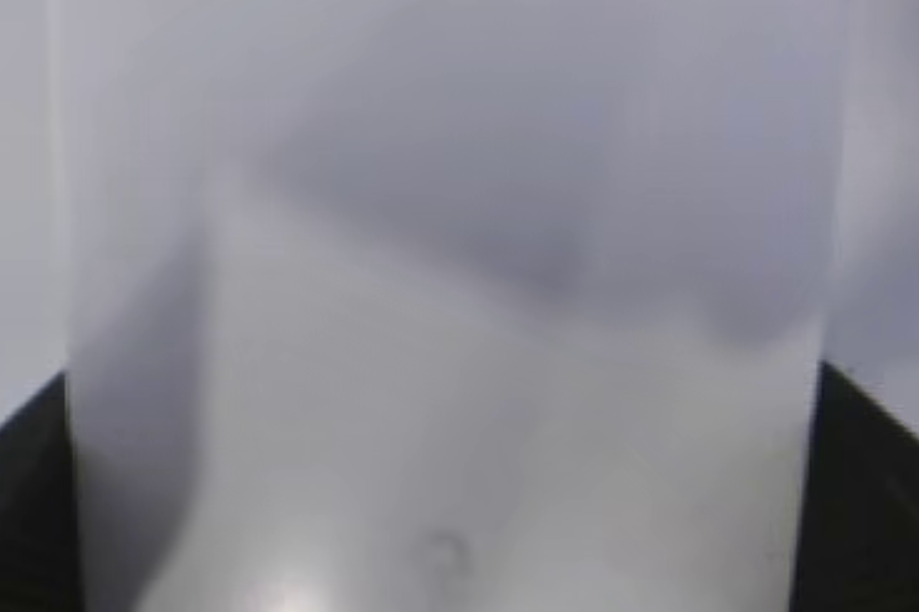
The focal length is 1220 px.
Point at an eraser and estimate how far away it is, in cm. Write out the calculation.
Location: (445, 323)
Edge pixels: (73, 317), (822, 317)
Size in the image = 822 - 73 = 749 px
True size ≈ 6.0 cm
Distance = focal length * true size / size in the image = 1220 * 6.0 / 749 = 9.8 cm
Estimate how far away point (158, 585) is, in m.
0.102
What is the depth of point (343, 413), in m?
0.099
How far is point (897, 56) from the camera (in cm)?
17.4
